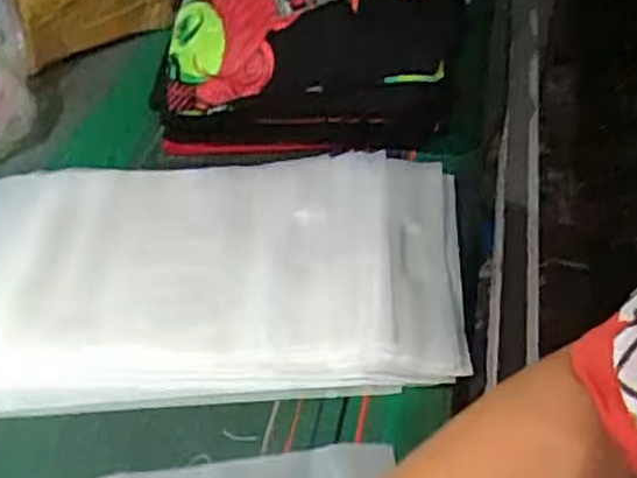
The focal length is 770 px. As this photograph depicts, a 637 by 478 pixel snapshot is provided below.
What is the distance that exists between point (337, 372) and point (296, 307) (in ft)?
0.23

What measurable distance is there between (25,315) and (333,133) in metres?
0.37

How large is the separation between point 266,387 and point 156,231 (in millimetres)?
201

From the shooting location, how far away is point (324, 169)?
28.98 inches

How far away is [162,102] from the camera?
771 millimetres

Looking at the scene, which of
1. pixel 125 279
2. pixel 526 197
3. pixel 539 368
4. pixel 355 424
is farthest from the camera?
pixel 526 197

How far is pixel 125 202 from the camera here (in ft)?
2.31

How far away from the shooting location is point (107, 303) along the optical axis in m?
0.62

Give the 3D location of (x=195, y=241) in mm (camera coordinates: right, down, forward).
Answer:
(-109, 3, 669)

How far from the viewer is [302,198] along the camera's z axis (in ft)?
2.36

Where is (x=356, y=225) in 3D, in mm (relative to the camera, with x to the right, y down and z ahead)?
(33, -11, 675)

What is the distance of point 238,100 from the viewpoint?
755 mm

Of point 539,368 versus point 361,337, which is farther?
point 361,337

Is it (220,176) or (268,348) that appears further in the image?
(220,176)

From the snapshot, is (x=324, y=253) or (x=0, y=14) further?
(x=0, y=14)

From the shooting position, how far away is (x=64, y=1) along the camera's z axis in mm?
946

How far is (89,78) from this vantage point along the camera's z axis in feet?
3.39

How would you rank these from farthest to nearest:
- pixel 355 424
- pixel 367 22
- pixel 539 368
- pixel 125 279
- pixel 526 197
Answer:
pixel 367 22 > pixel 526 197 > pixel 125 279 > pixel 355 424 > pixel 539 368

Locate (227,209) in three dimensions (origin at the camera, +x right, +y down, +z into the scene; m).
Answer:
(-0.083, -0.027, 0.702)

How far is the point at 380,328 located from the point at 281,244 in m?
0.12

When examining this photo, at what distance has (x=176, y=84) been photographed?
76.4cm

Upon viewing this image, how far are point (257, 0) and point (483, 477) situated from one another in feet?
1.81

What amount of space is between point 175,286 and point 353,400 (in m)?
0.18
